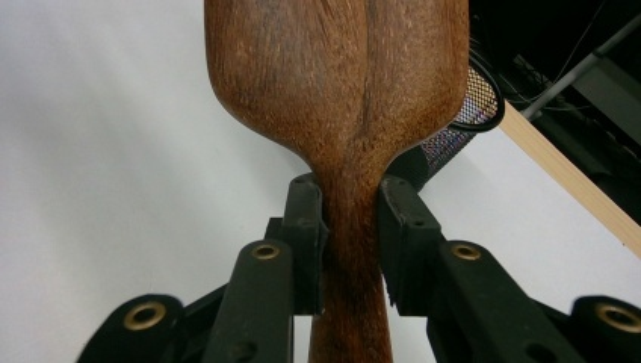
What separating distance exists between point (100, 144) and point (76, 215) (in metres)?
0.055

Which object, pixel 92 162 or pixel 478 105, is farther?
pixel 478 105

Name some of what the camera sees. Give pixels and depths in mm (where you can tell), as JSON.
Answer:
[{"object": "white table", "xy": [114, 188], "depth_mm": 219}, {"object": "brush", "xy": [340, 91], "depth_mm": 88}, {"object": "mesh cup", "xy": [463, 118]}]

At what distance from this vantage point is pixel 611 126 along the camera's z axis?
5.174ft

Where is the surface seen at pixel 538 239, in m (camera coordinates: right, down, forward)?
(0.203, 0.055, 0.303)

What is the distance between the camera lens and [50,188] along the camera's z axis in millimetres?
207

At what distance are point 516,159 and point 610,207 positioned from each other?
15.3 cm

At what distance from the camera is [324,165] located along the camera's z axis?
3.56 inches

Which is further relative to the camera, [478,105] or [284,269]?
[478,105]

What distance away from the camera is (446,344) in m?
0.065

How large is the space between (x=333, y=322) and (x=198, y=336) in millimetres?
38

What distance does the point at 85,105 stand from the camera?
24.4 centimetres

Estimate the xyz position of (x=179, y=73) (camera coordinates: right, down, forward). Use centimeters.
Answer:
(-12.3, -9.4, 28.5)

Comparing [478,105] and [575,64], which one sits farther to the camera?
[575,64]

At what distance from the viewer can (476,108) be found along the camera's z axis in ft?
0.806

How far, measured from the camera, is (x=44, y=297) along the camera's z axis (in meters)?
0.178

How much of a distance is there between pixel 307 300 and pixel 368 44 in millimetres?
67

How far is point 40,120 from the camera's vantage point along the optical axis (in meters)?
0.228
